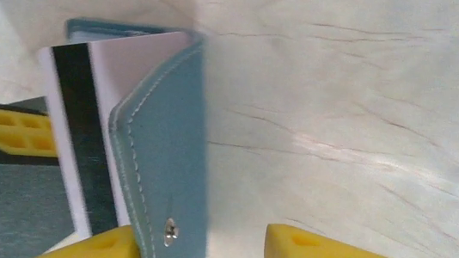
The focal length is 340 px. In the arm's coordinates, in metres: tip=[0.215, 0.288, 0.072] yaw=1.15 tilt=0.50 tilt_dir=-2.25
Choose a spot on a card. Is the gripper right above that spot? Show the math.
Card: at (82, 131)
Spot straight below the gripper: (270, 154)
Offset right in the image ~ -0.056 m
Offset up in the image ~ 0.019 m
Image right, in the arm's axes = (cos(yaw), sin(yaw)) = (cos(1.15), sin(1.15)) = (0.408, 0.913)
Image up, in the arm's axes = (-sin(yaw), cos(yaw)) = (-0.913, 0.408)
Move = offset right * image right + offset up * image up = -0.056 * (0.408, 0.913) + 0.019 * (-0.913, 0.408) = (-0.040, -0.043) m
New position = tip + move = (0.215, 0.288) + (-0.040, -0.043) = (0.175, 0.245) m
Length of the move = sqrt((-0.040)**2 + (-0.043)**2) = 0.059 m
Lined up (within 0.02 m)? 0.059 >= 0.02, so no
